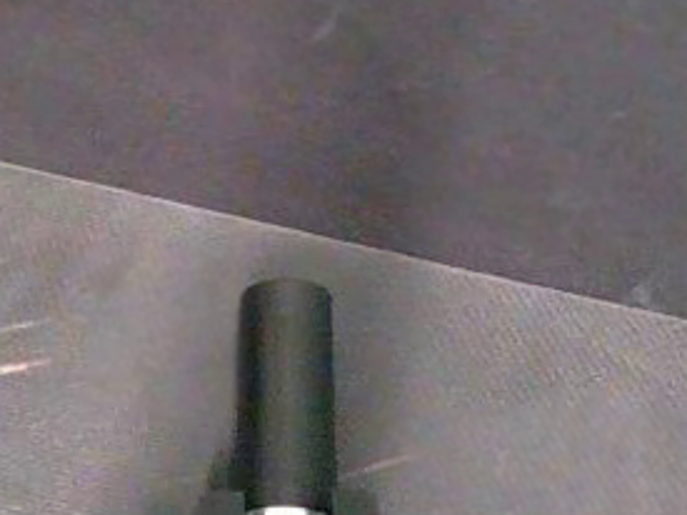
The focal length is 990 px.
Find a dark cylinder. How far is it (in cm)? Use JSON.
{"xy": [288, 383], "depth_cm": 16.2}
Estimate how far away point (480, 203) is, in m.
0.234
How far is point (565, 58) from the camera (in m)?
0.260
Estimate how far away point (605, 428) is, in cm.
20.4
